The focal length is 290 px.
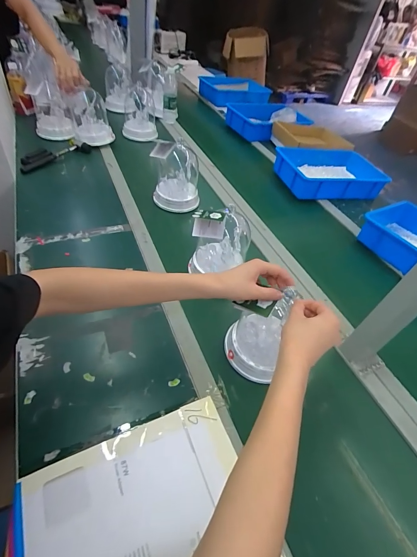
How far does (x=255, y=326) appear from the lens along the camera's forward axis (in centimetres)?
63.9

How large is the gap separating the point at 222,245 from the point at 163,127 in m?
1.033

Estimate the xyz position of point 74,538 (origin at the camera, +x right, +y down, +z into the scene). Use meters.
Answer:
(-0.182, 0.353, 0.397)

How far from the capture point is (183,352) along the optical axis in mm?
596

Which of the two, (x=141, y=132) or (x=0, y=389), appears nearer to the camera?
(x=0, y=389)

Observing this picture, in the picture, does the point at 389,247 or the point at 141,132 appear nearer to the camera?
the point at 389,247

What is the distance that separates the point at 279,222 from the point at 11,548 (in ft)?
3.430

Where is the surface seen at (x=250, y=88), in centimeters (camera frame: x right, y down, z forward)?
(27.3, -123.5, 189.3)

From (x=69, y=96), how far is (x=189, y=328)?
0.988m

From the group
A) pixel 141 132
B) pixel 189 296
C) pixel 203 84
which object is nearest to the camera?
pixel 189 296

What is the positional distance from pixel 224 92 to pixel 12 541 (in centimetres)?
211.1

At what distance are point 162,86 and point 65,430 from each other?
163.0 cm

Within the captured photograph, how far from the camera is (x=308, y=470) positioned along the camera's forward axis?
546 millimetres

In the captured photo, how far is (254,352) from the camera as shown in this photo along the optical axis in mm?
601

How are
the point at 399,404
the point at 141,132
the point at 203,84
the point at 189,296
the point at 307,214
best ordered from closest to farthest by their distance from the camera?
the point at 189,296, the point at 399,404, the point at 307,214, the point at 141,132, the point at 203,84

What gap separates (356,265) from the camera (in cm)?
101.5

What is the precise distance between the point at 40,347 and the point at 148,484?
32.1 cm

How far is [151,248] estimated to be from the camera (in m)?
0.829

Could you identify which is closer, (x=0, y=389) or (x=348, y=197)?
(x=0, y=389)

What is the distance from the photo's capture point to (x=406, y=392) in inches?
24.78

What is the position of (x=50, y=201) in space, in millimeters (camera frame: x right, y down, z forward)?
(-506, -247, 932)

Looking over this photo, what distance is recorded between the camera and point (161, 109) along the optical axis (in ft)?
4.723

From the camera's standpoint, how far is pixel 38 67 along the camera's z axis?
4.500ft
